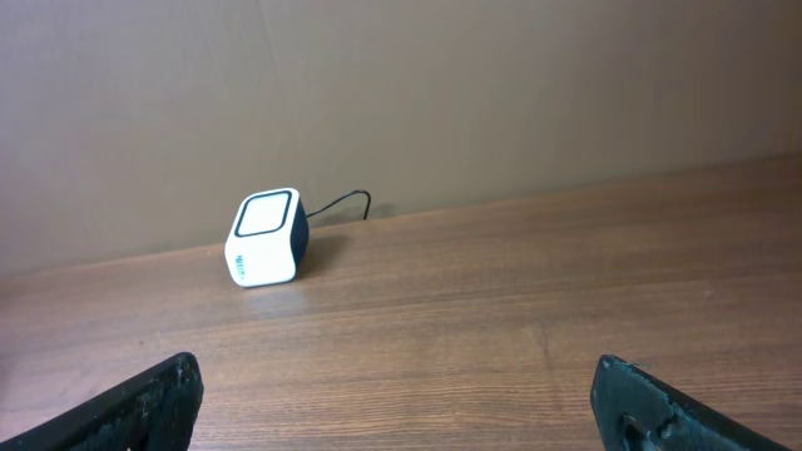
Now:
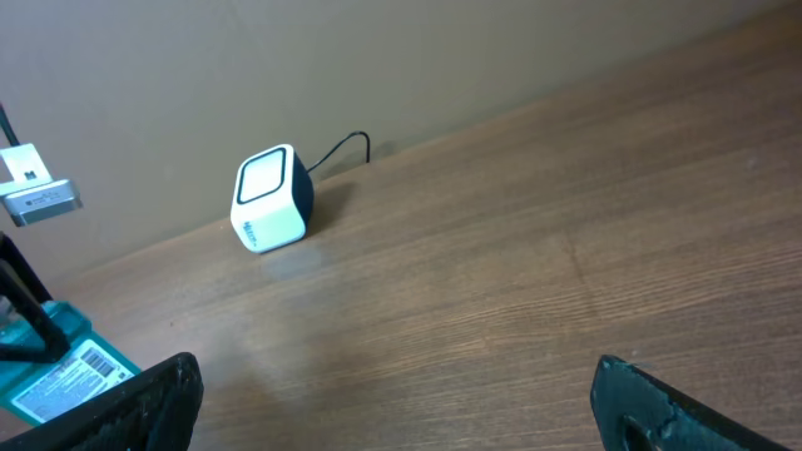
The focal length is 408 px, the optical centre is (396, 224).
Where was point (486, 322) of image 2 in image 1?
[458, 398]
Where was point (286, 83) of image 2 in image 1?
[304, 133]
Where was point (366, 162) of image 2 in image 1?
[363, 218]
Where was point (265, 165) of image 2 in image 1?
[268, 204]
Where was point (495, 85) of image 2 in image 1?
[494, 174]
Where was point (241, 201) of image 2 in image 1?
[238, 233]
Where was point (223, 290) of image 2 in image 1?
[201, 317]
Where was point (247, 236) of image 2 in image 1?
[237, 268]
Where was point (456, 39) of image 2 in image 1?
[467, 127]
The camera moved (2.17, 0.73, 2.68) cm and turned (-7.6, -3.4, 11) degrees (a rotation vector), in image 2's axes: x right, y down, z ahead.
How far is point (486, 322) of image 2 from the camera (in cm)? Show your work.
In image 1: (458, 398)
Lens distortion: small
Without the rotation = (458, 398) rotated by (7.6, 3.4, -11) degrees = (506, 323)
Shift in x = 506 - 486 = 20 px
Pixels from centre = 506 - 396 = 110 px
Depth = (focal length * move right - pixels from centre * move ahead) / shift = (408 * 2.17 - 110 * 2.68) / 20 = (885.36 - 294.8) / 20 = 590.56 / 20 = 29.5 cm
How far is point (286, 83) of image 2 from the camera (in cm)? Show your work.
In image 1: (304, 133)
Lens distortion: small
Without the rotation = (304, 133) rotated by (7.6, 3.4, -11) degrees = (305, 94)
Shift in x = 305 - 286 = 19 px
Pixels from centre = 305 - 396 = -91 px
Depth = (focal length * move right - pixels from centre * move ahead) / shift = (408 * 2.17 - (-91) * 2.68) / 19 = (885.36 - (-243.88)) / 19 = 1129.24 / 19 = 59.4 cm
